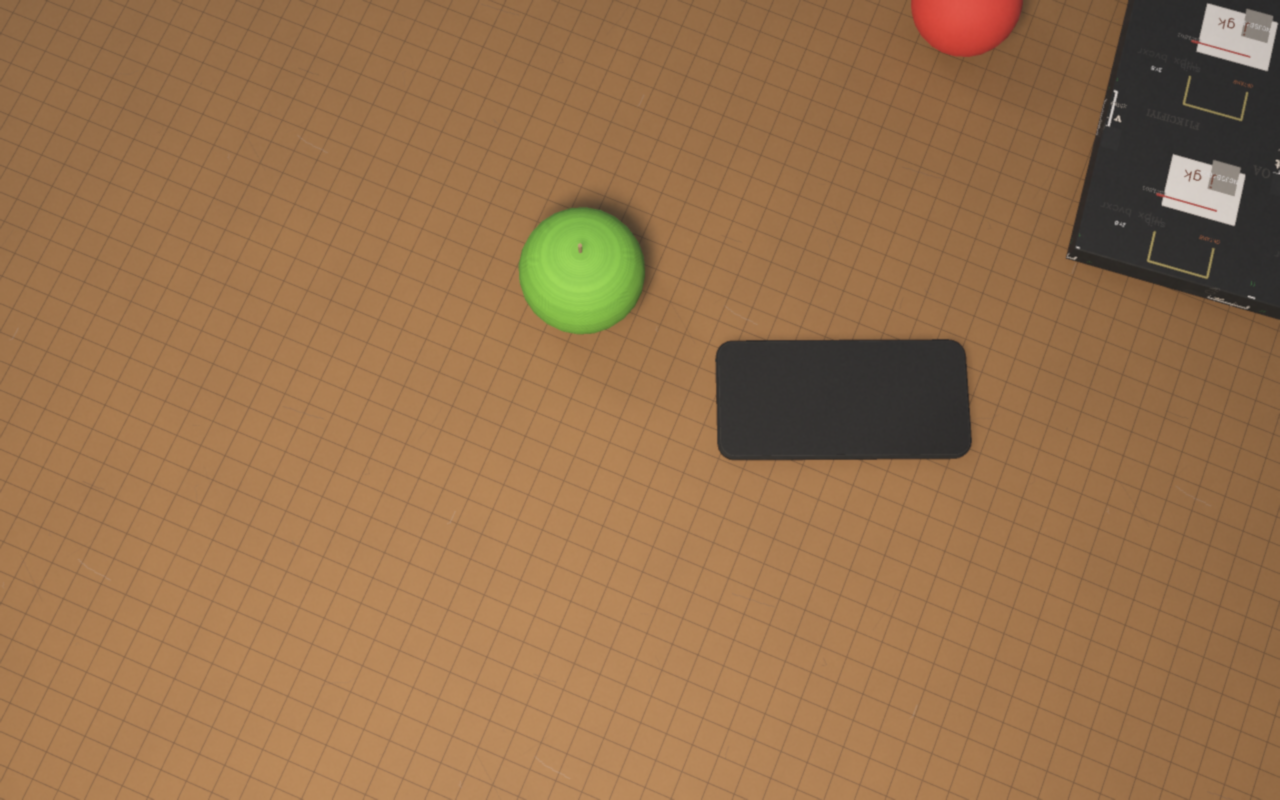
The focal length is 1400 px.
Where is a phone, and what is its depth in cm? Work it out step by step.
Location: (842, 400)
Edge pixels: (716, 400), (968, 399)
Span in pixels = sqrt((968 - 716)**2 + (400 - 399)**2) = 252 px
Actual span ~ 15.8 cm
Depth = focal length * actual span / span in pixels = 1400 * 15.8 / 252 = 87.8 cm
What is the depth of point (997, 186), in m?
0.922
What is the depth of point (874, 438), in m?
0.871
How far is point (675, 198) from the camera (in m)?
0.917
